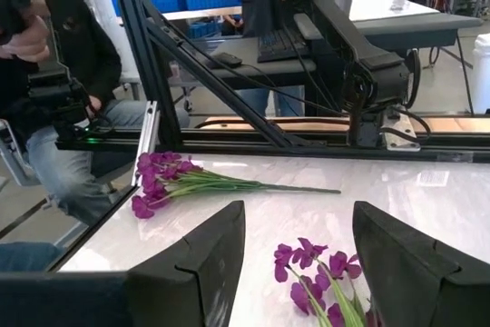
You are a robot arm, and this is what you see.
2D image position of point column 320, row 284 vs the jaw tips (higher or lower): lower
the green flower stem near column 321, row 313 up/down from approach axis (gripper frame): 6.2 in down
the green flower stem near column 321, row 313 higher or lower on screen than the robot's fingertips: lower
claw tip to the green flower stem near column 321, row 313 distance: 7.5 in
